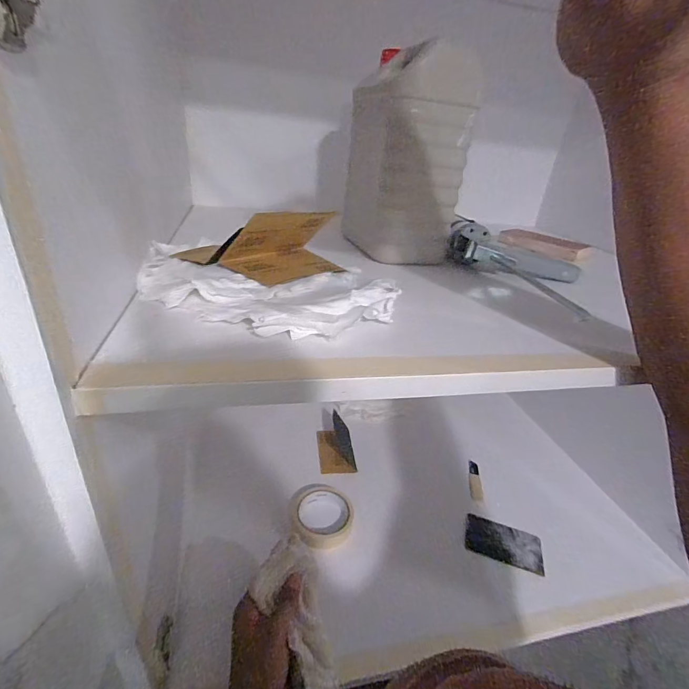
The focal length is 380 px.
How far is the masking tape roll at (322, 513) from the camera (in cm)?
57.9
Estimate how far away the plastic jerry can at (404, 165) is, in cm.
46.1
